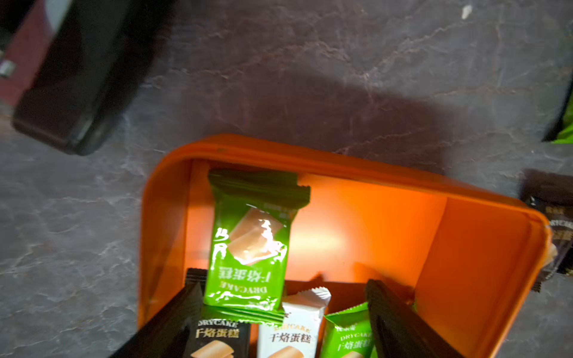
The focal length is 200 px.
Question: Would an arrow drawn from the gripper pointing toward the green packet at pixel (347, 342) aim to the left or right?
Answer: Right.

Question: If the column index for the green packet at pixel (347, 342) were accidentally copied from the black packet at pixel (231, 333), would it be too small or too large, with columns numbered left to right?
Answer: Too small.

